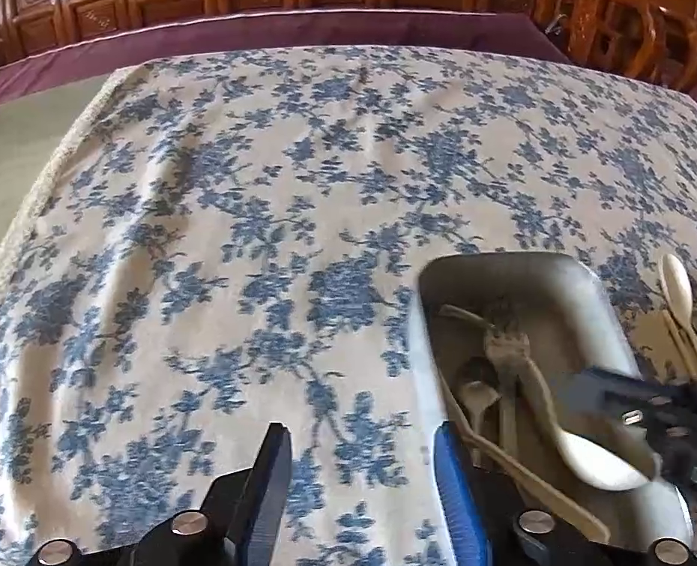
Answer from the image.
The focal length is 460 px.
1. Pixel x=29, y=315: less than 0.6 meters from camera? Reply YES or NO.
YES
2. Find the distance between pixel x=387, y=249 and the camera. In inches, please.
13.7 inches
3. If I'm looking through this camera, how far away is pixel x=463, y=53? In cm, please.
61.2 centimeters
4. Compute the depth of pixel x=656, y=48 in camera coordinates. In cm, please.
64.2 centimeters
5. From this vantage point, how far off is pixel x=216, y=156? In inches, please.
16.9 inches
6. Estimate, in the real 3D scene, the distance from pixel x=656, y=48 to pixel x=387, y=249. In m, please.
0.752 meters
